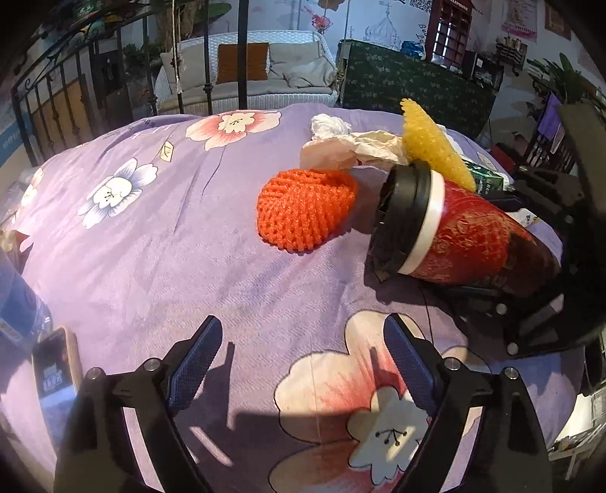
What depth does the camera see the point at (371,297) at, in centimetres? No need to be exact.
The depth is 18 centimetres.
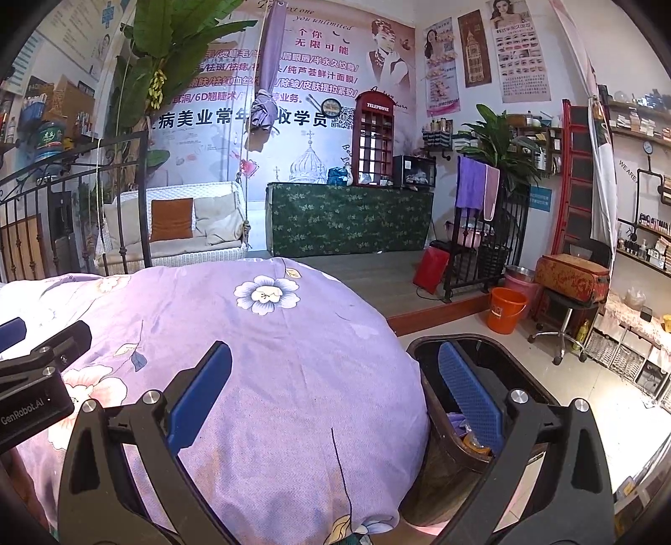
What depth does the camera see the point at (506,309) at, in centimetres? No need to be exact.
The depth is 146 centimetres.
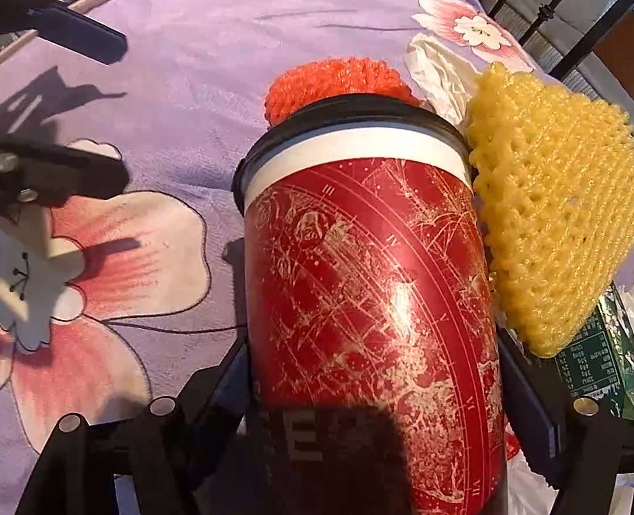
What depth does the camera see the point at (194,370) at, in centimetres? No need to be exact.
The depth is 13 centimetres.
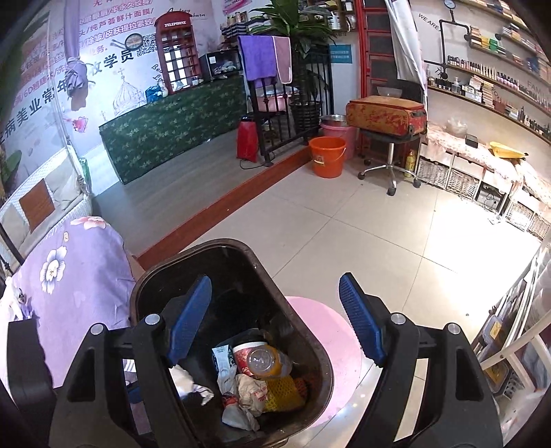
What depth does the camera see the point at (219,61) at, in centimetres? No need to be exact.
The depth is 212 centimetres.
